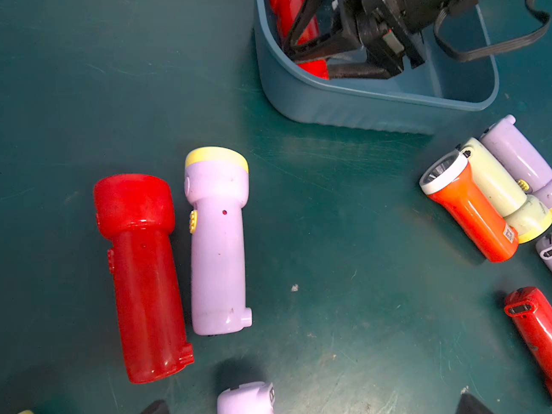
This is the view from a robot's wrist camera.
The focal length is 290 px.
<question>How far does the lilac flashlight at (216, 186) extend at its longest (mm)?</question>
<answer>114 mm</answer>
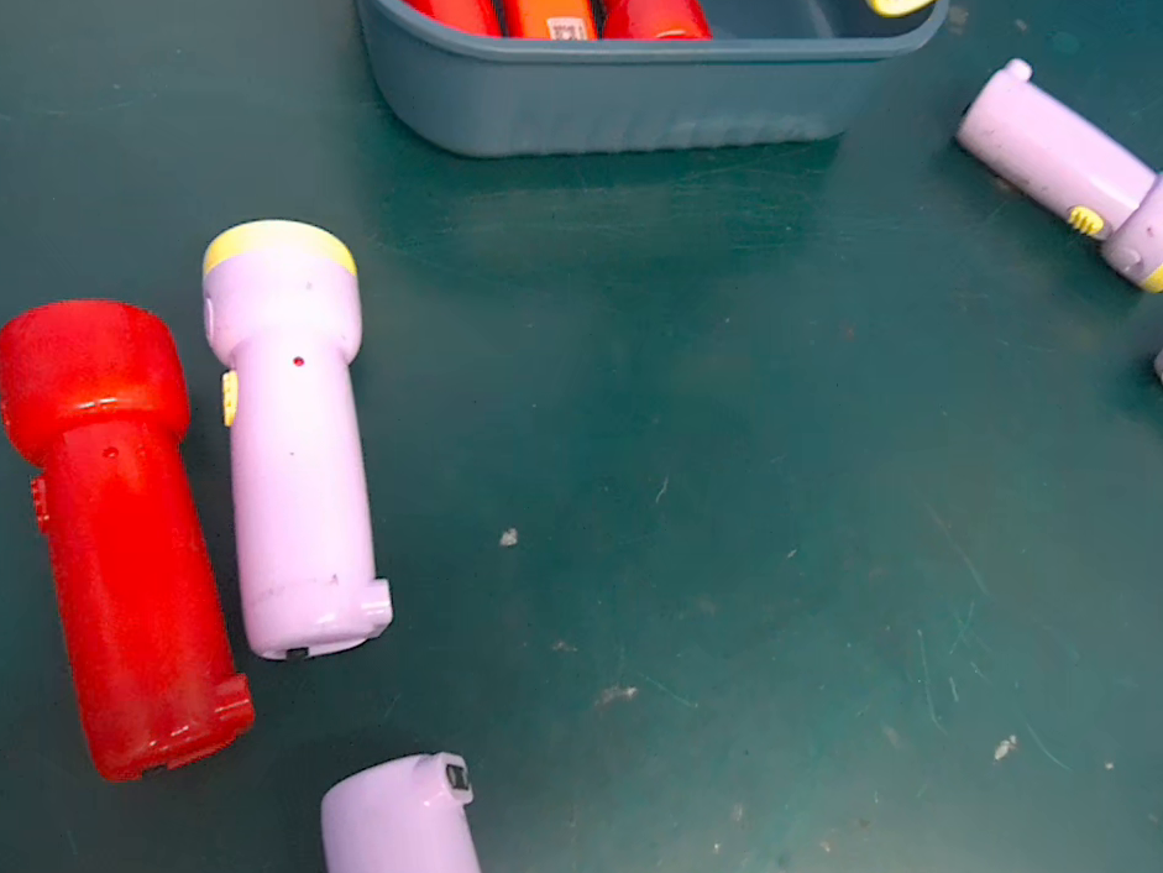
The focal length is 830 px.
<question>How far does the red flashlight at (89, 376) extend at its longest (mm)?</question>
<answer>116 mm</answer>
